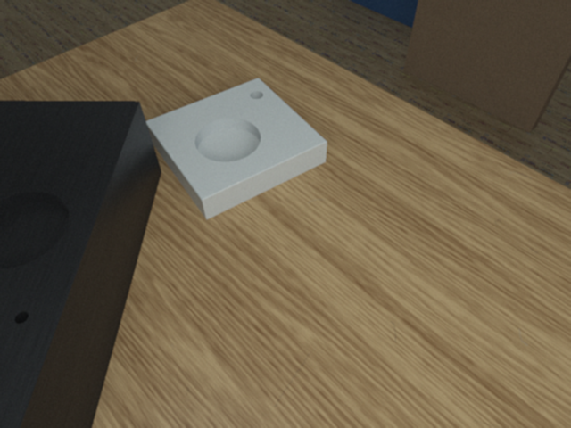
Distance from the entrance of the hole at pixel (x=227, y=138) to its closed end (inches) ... 0.4
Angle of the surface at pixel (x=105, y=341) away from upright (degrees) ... 0
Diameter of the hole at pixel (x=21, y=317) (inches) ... 0.2
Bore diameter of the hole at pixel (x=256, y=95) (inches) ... 0.4
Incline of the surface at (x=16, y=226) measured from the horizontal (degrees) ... 0
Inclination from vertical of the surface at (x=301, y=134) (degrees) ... 90
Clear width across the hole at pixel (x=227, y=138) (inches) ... 1.8
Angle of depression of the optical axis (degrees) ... 51
